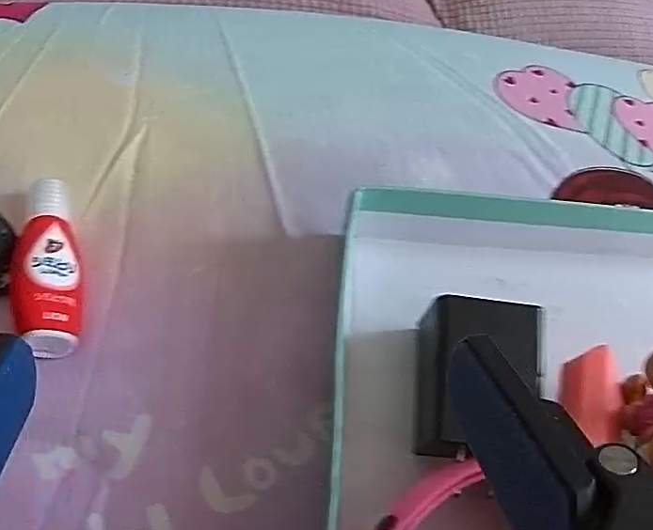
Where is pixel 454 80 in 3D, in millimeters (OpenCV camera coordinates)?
(75, -101, 310)

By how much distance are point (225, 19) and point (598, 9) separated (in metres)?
0.318

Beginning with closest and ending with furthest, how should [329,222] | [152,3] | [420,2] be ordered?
[329,222] → [152,3] → [420,2]

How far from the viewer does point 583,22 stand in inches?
16.18

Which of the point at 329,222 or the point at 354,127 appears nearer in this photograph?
the point at 329,222

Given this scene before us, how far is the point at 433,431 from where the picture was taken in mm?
177

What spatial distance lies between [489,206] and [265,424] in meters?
0.118

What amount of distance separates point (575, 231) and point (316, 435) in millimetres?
136

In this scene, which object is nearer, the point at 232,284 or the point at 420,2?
the point at 232,284

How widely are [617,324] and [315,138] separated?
163mm

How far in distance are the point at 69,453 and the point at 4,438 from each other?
10.3 centimetres

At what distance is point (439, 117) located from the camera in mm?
287

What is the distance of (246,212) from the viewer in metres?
0.238

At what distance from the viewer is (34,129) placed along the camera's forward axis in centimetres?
24.2

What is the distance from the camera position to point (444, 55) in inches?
12.72

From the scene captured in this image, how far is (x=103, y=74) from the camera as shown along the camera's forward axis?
26.9cm

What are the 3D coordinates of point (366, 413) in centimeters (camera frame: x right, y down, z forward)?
(1.5, 5.2, 19.9)

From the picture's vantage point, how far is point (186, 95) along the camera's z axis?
0.881 feet

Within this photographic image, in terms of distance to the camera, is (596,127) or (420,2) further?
(420,2)

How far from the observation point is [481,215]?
8.90 inches

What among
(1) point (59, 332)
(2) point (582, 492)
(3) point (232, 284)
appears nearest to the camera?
(2) point (582, 492)

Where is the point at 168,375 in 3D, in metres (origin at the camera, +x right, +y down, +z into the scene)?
(-0.055, 0.040, 0.198)

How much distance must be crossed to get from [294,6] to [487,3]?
0.166 metres
